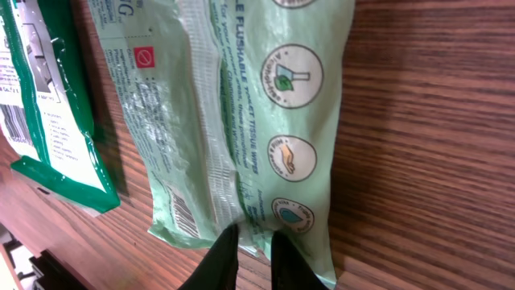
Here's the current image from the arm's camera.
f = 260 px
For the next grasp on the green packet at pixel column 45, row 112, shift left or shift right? left
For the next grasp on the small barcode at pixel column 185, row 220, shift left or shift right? left
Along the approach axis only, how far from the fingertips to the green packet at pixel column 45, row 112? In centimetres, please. 9 centimetres
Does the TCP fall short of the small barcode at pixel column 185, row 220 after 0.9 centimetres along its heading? yes
